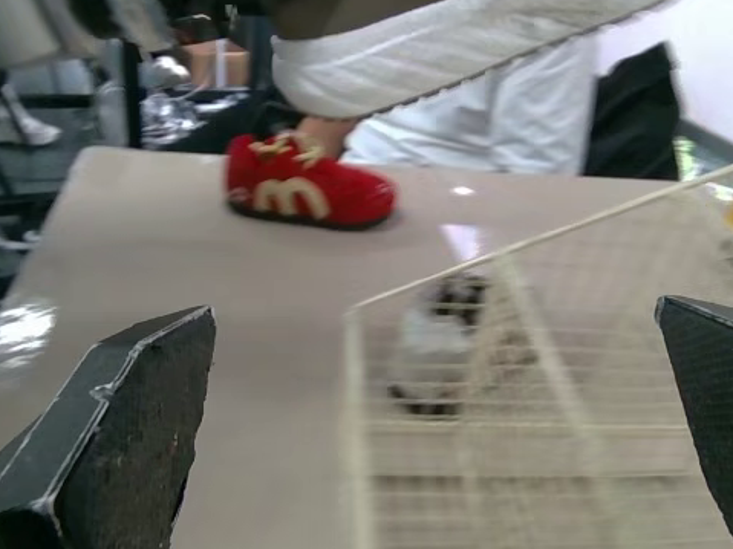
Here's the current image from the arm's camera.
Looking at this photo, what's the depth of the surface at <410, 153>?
894mm
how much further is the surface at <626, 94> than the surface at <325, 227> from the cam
299mm
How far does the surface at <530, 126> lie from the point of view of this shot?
840mm
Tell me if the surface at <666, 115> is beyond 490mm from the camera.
yes
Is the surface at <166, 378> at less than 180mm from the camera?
yes
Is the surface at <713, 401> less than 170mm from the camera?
yes
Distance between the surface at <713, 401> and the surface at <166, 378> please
76mm
